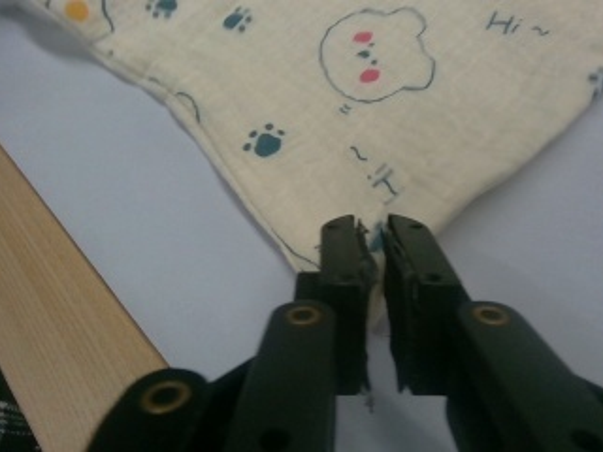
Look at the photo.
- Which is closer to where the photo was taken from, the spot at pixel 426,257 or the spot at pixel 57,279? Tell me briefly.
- The spot at pixel 426,257 is closer to the camera.
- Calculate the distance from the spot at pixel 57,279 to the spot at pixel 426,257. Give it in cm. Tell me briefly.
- Best guess: 13.9 centimeters.
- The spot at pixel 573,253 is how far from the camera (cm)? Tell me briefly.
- Looks like 11.9 centimeters.
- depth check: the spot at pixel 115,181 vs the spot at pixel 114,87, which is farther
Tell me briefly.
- The spot at pixel 114,87, it's more distant.
